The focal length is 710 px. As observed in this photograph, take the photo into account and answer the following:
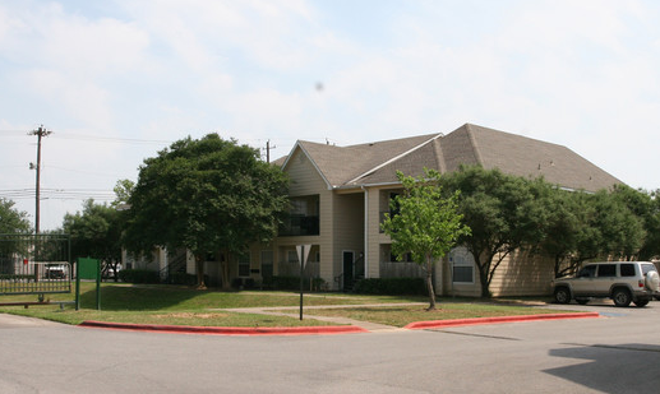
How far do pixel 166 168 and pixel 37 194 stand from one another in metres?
20.5

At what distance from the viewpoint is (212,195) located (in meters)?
36.3

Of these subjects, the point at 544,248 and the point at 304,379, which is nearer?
the point at 304,379

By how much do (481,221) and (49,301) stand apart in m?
16.9

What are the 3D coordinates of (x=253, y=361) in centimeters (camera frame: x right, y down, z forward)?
(-131, 281, 1233)

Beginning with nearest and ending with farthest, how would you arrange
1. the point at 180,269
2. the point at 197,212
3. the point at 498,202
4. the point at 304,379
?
the point at 304,379
the point at 498,202
the point at 197,212
the point at 180,269

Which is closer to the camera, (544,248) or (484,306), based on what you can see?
(484,306)

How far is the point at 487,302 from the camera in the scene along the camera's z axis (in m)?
30.3

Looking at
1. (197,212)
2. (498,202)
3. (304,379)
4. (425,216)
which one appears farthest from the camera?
(197,212)

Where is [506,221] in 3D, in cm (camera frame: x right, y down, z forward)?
(740, 102, 2978)

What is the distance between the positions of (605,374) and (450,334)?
6.76 m

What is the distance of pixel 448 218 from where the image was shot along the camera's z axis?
81.8 ft

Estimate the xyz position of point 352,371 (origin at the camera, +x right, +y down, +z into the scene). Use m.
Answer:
(0.36, 2.75, 11.29)

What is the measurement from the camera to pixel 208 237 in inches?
1409

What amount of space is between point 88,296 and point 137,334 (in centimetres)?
2556

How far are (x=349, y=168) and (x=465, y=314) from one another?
62.7 feet

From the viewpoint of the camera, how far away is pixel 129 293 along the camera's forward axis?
41.4m

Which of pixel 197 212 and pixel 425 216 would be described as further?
pixel 197 212

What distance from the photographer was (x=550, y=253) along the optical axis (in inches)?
1342

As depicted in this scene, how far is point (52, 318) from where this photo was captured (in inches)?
772

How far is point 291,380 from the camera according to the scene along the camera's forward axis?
407 inches

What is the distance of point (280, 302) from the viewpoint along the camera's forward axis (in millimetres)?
29980

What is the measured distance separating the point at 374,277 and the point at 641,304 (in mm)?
12847
